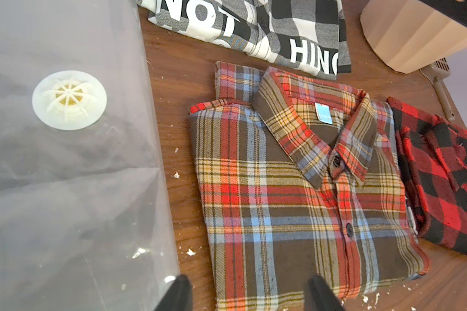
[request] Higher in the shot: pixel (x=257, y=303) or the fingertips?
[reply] the fingertips
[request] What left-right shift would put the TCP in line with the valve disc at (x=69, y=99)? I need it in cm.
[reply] left by 15.1cm
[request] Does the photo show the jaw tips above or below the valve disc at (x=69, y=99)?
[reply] below
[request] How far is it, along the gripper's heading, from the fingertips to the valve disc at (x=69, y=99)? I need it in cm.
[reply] 15.6cm
